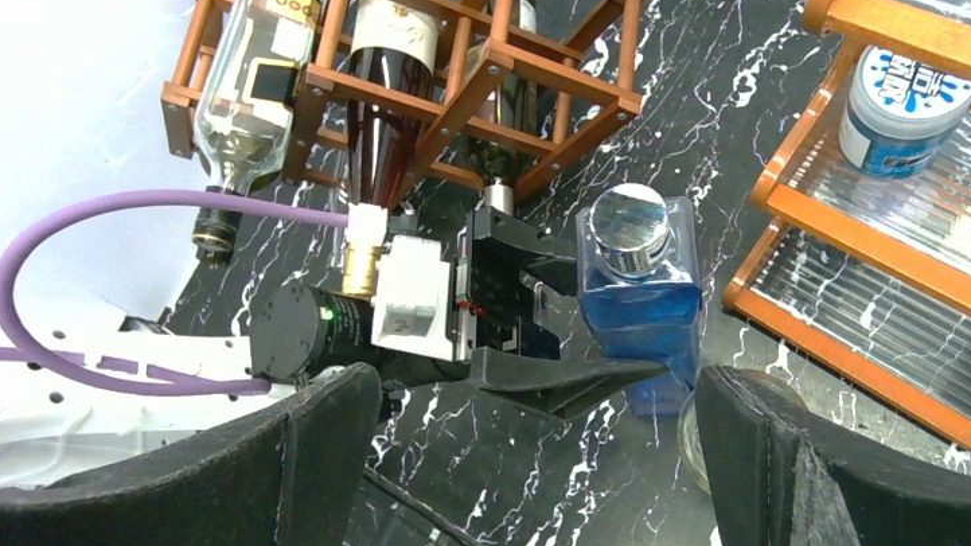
Operator: If the robot picked up the jar lid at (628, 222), which way would it have to carry it in the image to reach the wine rack at (522, 53), down or up?
(1) down
(2) up
Robot: (2) up
Operator: Would moving right or moving left take the gripper away from the wine rack at (522, 53)?
(1) left
(2) right
Robot: (2) right
Operator: are my fingertips right of the jar lid?
(1) No
(2) Yes
Robot: (1) No
Operator: Toward the jar lid: does the wine rack at (522, 53) go closer to the camera or farther from the camera?
(1) closer
(2) farther
Robot: (1) closer
